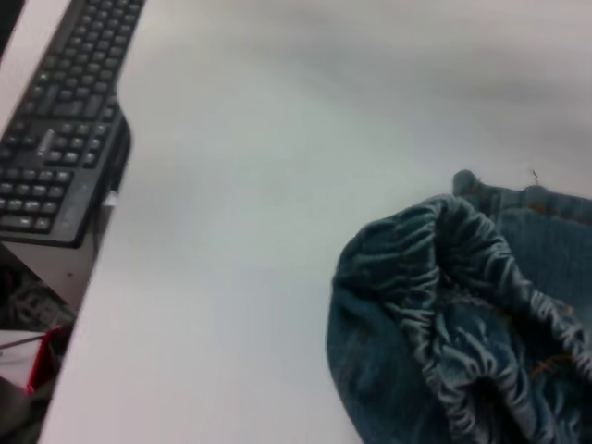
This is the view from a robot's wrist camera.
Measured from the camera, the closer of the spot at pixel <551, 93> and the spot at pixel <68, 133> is the spot at pixel <551, 93>.
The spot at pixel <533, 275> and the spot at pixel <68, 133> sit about 20 in from each other.
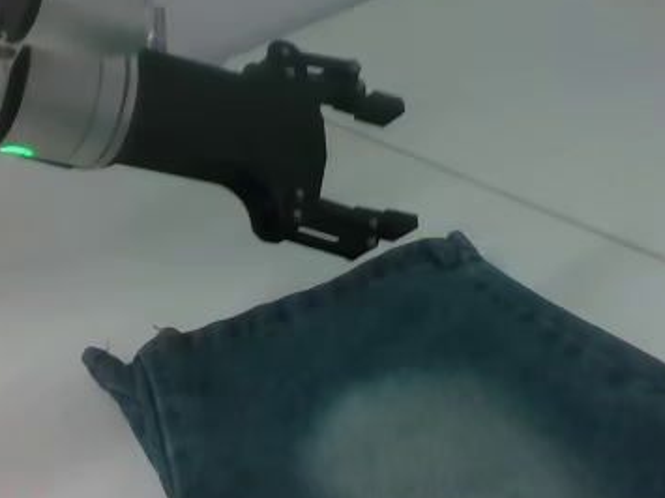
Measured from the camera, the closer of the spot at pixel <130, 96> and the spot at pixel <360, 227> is the spot at pixel <130, 96>.
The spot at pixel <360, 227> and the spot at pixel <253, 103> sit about 3 in from each other.
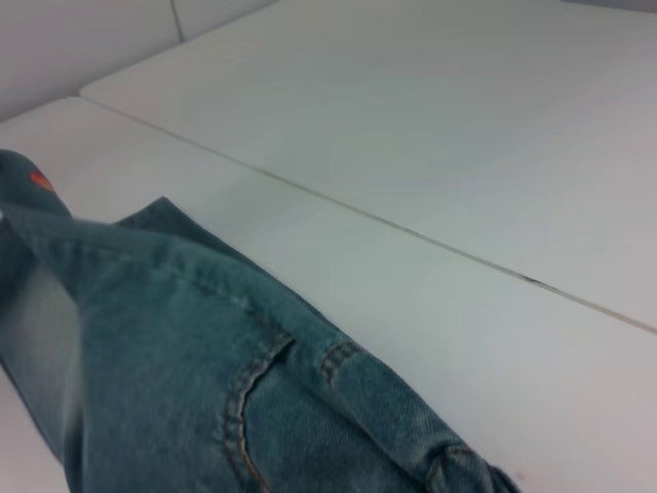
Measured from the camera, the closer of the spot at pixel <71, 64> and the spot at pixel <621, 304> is the spot at pixel <621, 304>.
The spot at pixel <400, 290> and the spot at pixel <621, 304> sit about 6 in from each other.
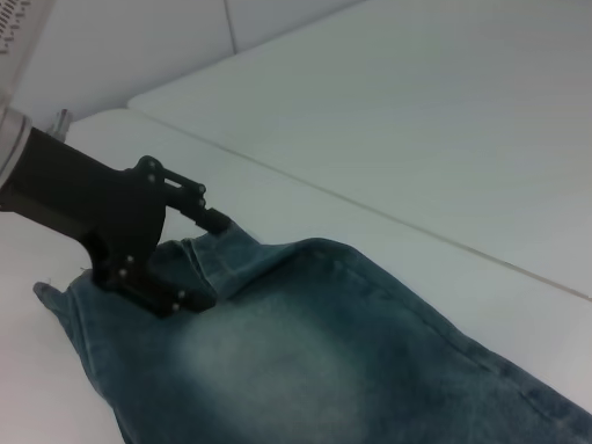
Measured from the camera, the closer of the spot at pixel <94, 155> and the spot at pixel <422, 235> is the spot at pixel <422, 235>.
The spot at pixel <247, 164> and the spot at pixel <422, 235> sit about 9 in from each other.
